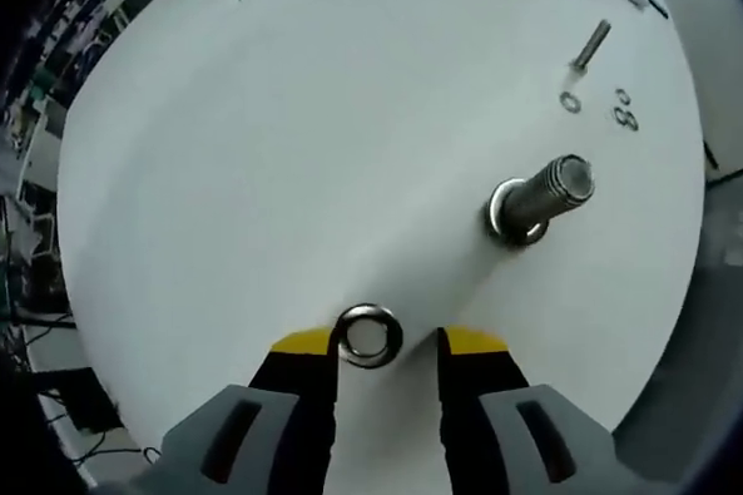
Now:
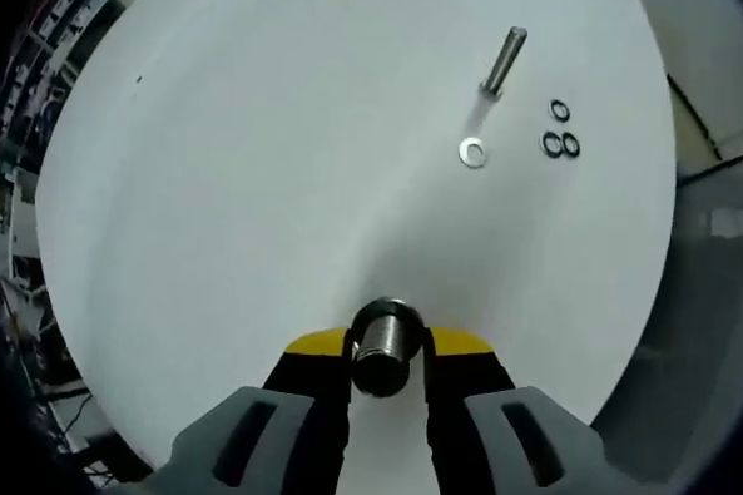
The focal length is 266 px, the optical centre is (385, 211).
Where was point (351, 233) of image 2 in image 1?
[482, 130]
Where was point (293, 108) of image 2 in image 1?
[429, 35]
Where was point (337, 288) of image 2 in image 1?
[465, 173]
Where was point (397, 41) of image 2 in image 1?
[509, 18]
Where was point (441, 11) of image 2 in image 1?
[538, 9]
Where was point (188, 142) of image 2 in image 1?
[310, 39]
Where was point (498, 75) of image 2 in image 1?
[586, 54]
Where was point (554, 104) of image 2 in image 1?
[619, 92]
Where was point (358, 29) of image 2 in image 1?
[478, 1]
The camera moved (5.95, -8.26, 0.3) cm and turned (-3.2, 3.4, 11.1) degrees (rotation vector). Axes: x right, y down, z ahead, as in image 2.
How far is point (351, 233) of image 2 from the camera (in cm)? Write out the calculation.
In image 1: (482, 130)
Lens distortion: too large to triangulate
Depth ≈ 15.1 cm
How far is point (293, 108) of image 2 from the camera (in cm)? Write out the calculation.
In image 1: (429, 35)
Lens distortion: too large to triangulate
Depth ≈ 16.7 cm
